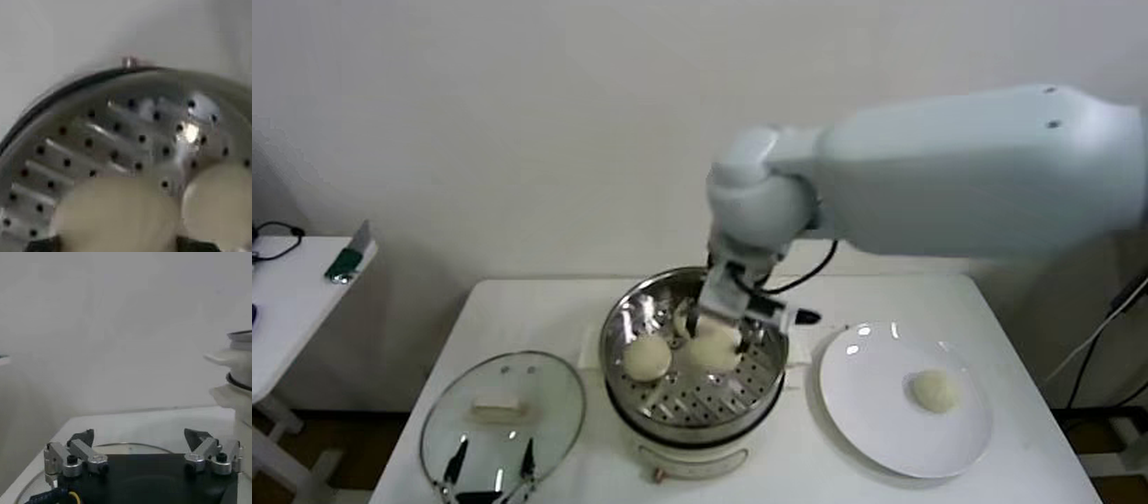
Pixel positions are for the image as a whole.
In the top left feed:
So how far away from us is the spot at pixel (x=62, y=186) in this picture?
[1] 35.7 cm [2] 16.3 cm [3] 3.4 cm [4] 7.4 cm
[1]

How far is the spot at pixel (x=169, y=150) from where the picture was taken?
[1] 59.4 cm [2] 37.7 cm [3] 15.2 cm [4] 23.9 cm
[2]

The spot at pixel (x=76, y=143) vs the spot at pixel (x=240, y=60): is the first one farther from the camera?
[1] No [2] Yes
[1]

How far does the camera sit from the perforated tray @ (x=108, y=133)?
[1] 65.2 cm [2] 36.2 cm
[2]

Which one is less deep in the scene, the spot at pixel (x=74, y=99) or the spot at pixel (x=148, y=148)?
[1] the spot at pixel (x=74, y=99) [2] the spot at pixel (x=148, y=148)
[1]

